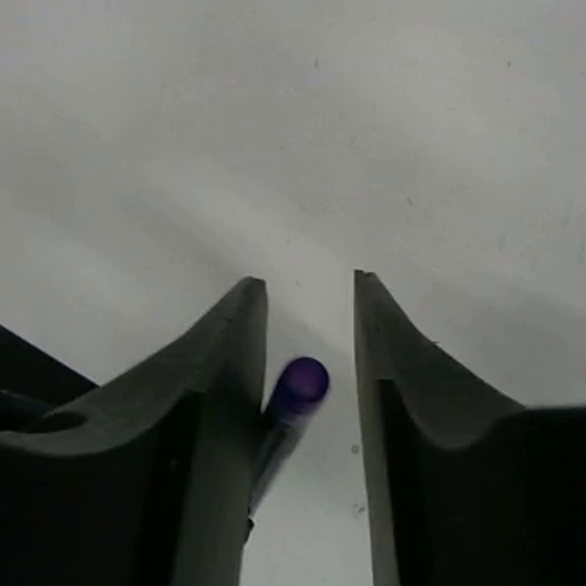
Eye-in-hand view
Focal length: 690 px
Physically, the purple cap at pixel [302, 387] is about 13 mm in length.
